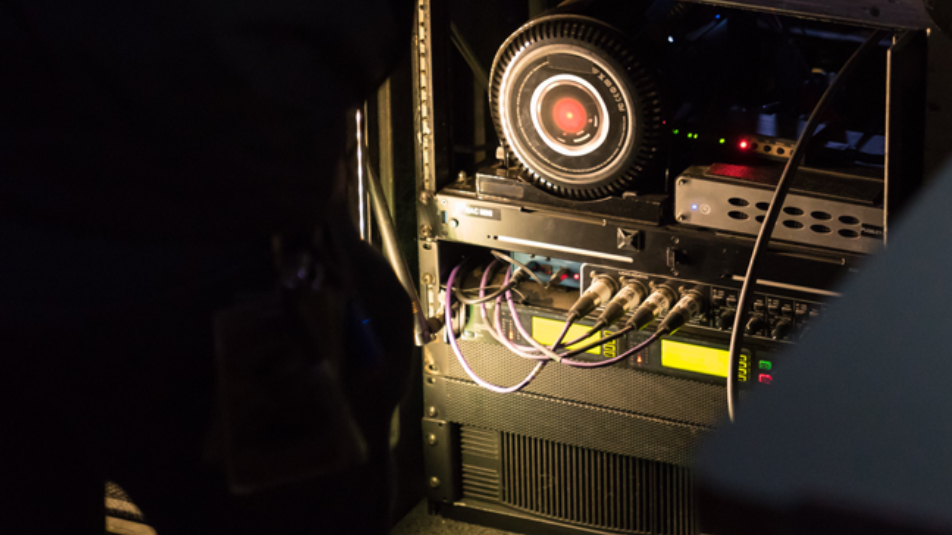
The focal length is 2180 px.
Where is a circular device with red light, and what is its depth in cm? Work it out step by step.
Location: (576, 106)
Opposite edges: (522, 27), (632, 184)
Apparent size = sqrt((632 - 522)^2 + (184 - 27)^2) = 192 px
Actual size: about 19.2 cm
Distance = focal length * actual size / apparent size = 2180 * 19.2 / 192 = 218.0 cm
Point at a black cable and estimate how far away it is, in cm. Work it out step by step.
Location: (779, 207)
Opposite edges: (729, 419), (873, 31)
Apparent size = sqrt((873 - 729)^2 + (419 - 31)^2) = 414 px
Actual size: about 39.3 cm
Distance = focal length * actual size / apparent size = 2180 * 39.3 / 414 = 206.9 cm
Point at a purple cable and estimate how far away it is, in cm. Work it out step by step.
Location: (457, 349)
Opposite edges: (445, 281), (511, 391)
Apparent size = sqrt((511 - 445)^2 + (391 - 281)^2) = 128 px
Actual size: about 13.8 cm
Distance = focal length * actual size / apparent size = 2180 * 13.8 / 128 = 235.0 cm
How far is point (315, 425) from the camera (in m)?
1.633
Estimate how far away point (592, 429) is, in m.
2.327
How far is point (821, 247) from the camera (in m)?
2.141
